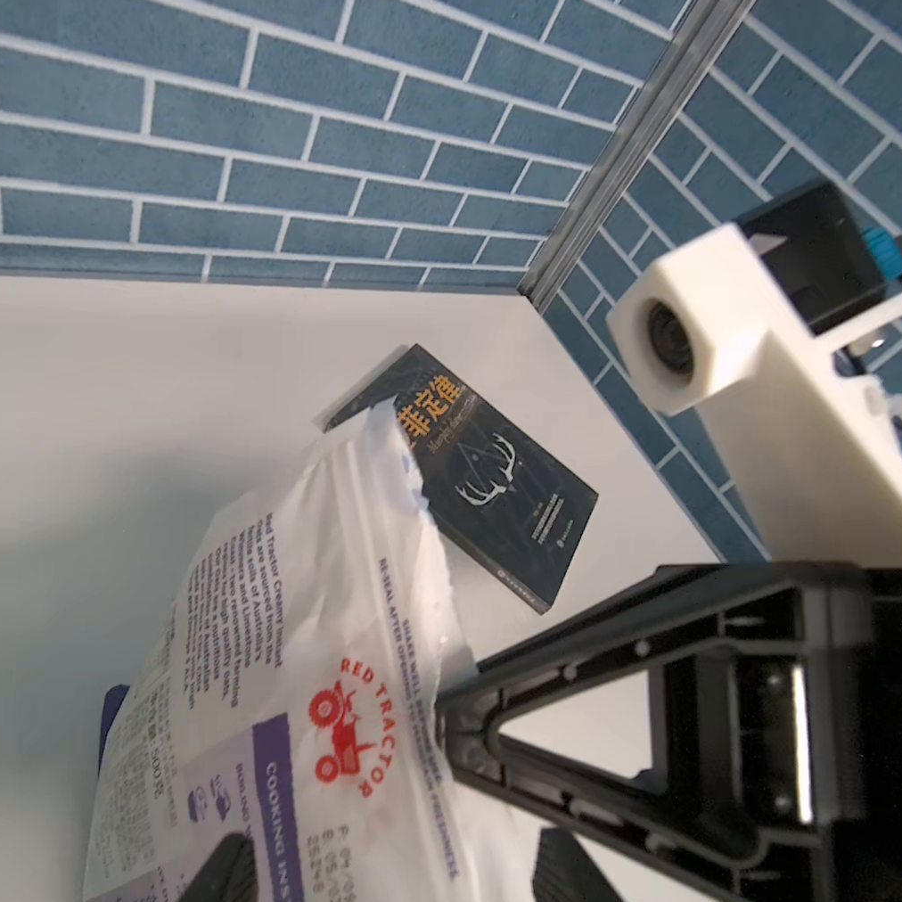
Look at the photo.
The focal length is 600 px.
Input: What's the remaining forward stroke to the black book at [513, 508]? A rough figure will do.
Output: around 35 cm
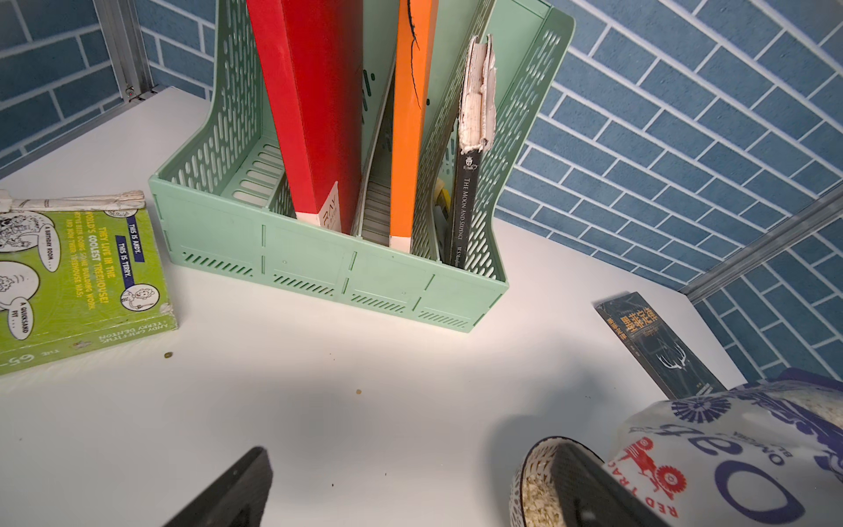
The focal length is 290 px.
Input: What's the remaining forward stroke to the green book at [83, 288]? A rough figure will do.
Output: around 13 cm
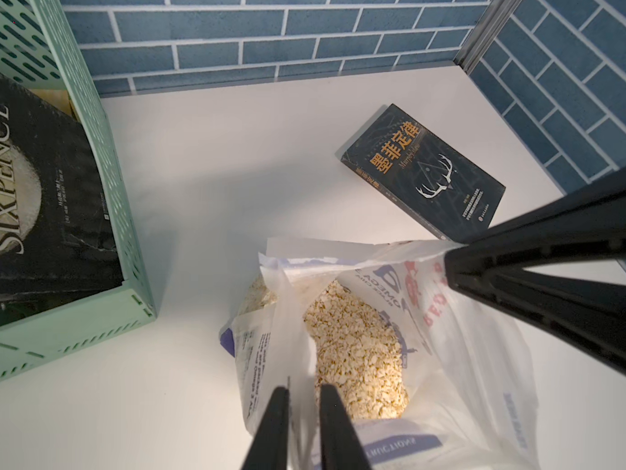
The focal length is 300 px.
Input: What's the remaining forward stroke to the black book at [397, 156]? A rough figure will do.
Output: around 36 cm
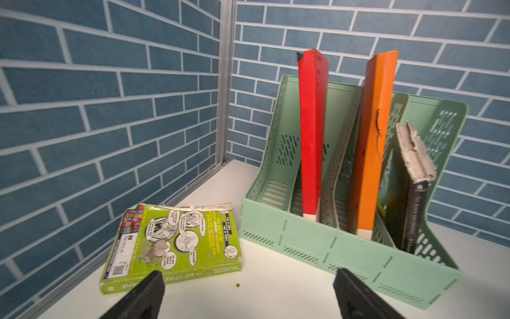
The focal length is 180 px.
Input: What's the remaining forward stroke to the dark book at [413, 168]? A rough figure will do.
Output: around 14 cm
